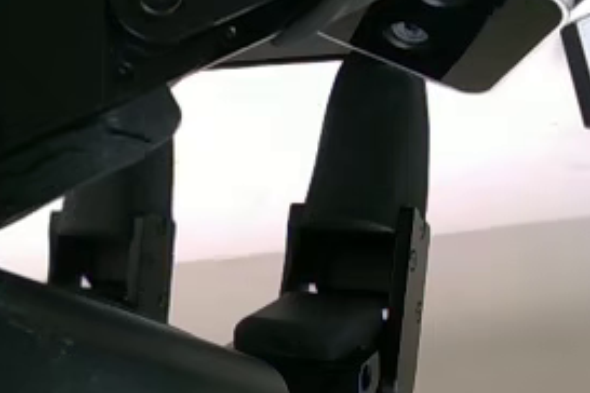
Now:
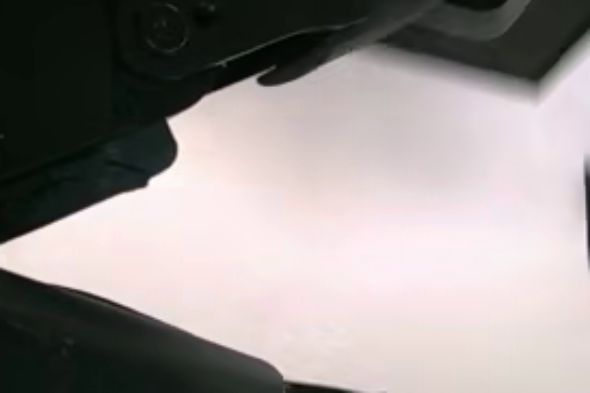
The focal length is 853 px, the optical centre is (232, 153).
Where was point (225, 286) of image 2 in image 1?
[218, 196]
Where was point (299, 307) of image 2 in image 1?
[292, 191]
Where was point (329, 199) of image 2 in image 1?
[308, 113]
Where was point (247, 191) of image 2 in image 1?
[225, 128]
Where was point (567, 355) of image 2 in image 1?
[552, 156]
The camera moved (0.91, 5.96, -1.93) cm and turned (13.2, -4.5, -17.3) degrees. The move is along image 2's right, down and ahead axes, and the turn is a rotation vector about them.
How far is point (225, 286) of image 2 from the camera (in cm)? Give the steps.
In image 1: (218, 196)
Lens distortion: small
Corrected for the turn = (218, 196) rotated by (-13.2, 4.5, 17.3) degrees = (242, 400)
Disparity in y = 400 - 286 = 114 px
Pixels from centre = 400 - 153 = 247 px
Depth = (focal length · move down - pixels from centre · move ahead) / disparity = (853 · 5.96 - 247 · (-1.93)) / 114 = (5083.88 - (-476.71)) / 114 = 5560.59 / 114 = 48.8 cm
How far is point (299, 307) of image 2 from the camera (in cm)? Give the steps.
In image 1: (292, 191)
Lens distortion: small
Corrected for the turn = (292, 191) rotated by (-13.2, 4.5, 17.3) degrees = (318, 419)
Disparity in y = 419 - 307 = 112 px
Pixels from centre = 419 - 153 = 266 px
Depth = (focal length · move down - pixels from centre · move ahead) / disparity = (853 · 5.96 - 266 · (-1.93)) / 112 = (5083.88 - (-513.38)) / 112 = 5597.26 / 112 = 50.0 cm
